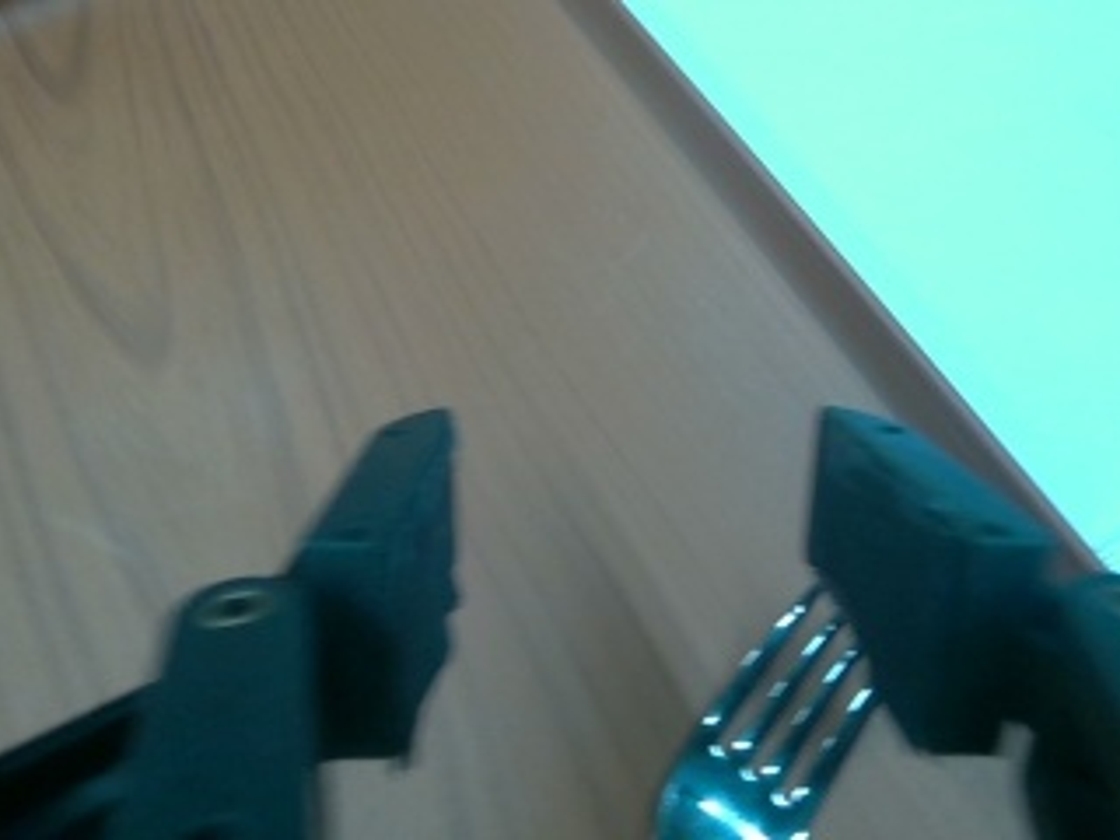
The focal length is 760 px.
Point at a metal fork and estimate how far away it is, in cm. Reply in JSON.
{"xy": [740, 796], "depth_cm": 13.7}
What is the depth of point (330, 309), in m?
0.19
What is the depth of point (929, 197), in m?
0.20
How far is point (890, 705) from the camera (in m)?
0.08
